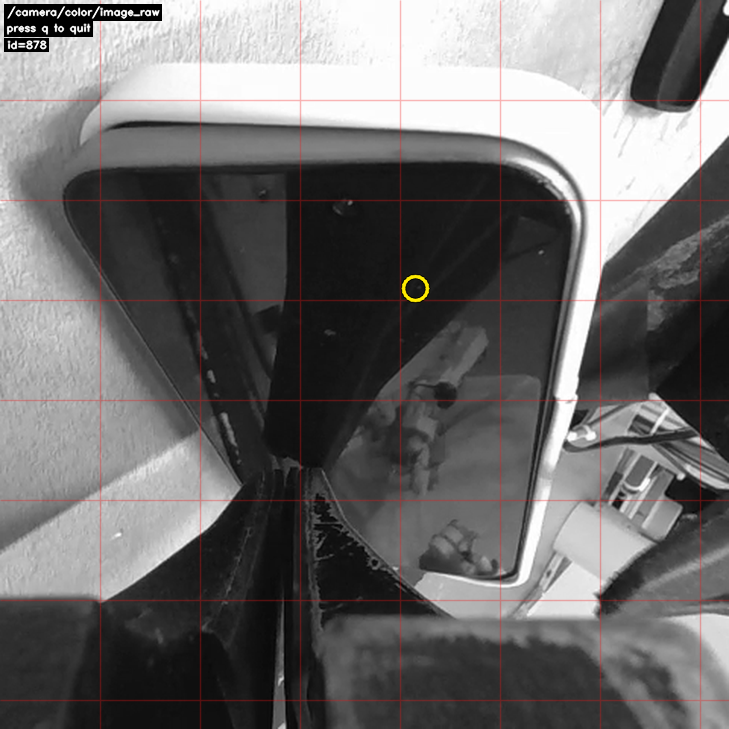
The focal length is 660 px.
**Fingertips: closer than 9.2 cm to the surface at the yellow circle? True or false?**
True.

